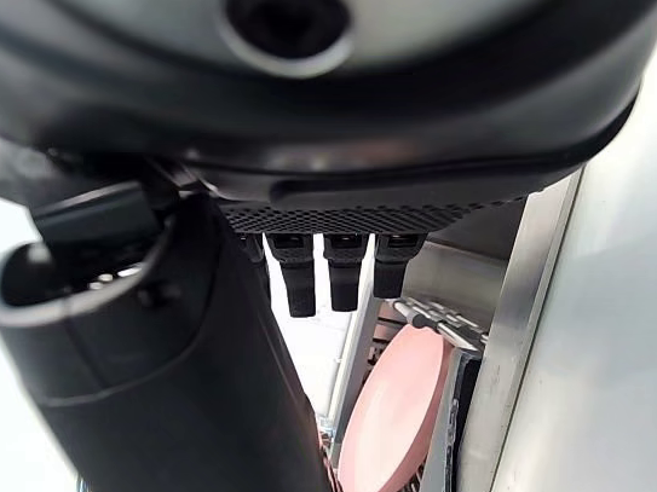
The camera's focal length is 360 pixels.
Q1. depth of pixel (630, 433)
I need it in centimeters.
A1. around 8.0cm

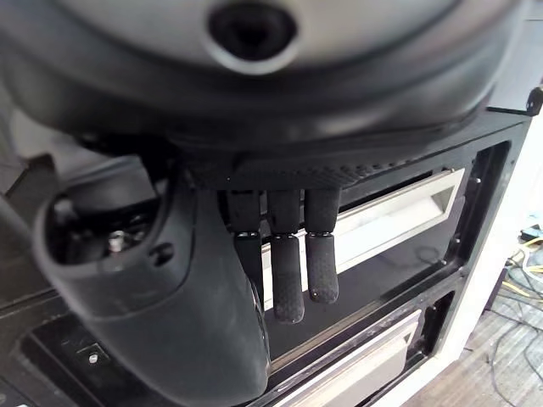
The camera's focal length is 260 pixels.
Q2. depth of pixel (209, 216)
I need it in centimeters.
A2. around 7.0cm

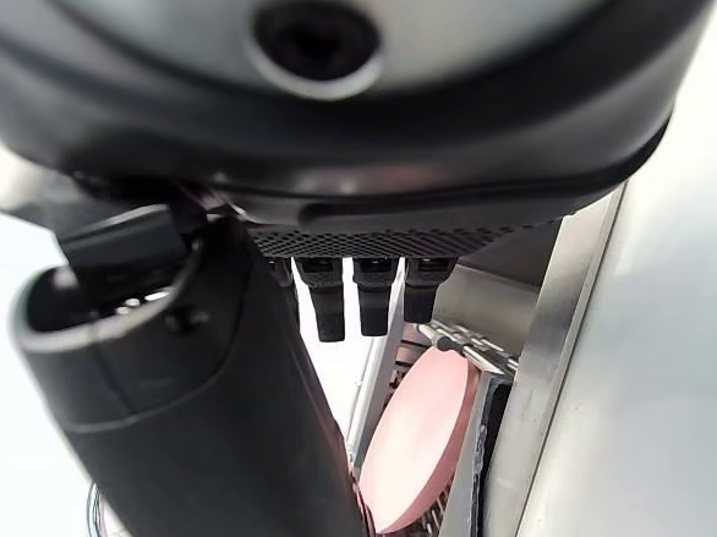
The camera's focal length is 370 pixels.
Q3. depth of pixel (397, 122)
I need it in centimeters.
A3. around 4.8cm

